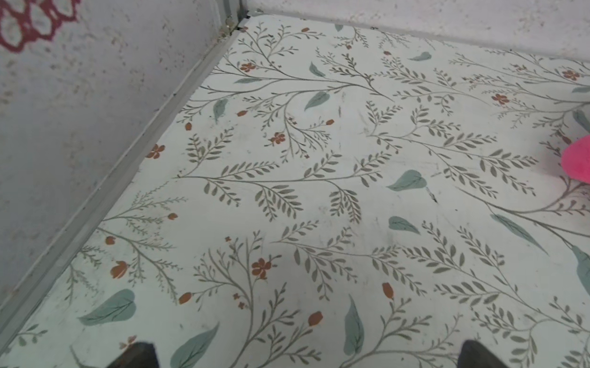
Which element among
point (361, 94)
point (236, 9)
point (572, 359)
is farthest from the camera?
point (236, 9)

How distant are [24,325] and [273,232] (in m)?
0.161

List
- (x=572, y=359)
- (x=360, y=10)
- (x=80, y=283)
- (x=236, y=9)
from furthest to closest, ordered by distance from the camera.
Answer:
(x=236, y=9) > (x=360, y=10) > (x=80, y=283) > (x=572, y=359)

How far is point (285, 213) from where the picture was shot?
237 millimetres

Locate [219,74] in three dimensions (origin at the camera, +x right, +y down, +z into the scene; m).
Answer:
(-0.079, -0.108, 0.341)

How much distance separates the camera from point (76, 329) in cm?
20.4

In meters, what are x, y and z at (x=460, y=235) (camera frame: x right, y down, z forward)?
(0.115, 0.033, 0.214)

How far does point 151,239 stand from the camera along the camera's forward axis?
0.775 ft

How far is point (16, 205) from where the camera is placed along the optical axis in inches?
10.00

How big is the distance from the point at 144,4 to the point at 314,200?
0.834 feet

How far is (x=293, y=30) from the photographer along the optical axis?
37.3 cm

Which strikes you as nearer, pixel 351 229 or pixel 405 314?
pixel 405 314

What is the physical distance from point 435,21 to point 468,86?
121mm

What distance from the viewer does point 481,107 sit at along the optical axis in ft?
0.921

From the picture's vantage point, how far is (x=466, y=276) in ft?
0.648

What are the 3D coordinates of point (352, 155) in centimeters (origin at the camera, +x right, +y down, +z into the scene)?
(4.8, -2.2, 26.2)

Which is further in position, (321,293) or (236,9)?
(236,9)

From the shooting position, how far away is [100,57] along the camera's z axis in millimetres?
292

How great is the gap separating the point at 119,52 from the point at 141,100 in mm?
48

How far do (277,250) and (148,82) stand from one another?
0.235 metres

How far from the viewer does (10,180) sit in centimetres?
24.6

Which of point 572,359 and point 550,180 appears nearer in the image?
point 572,359

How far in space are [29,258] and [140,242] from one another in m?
0.108
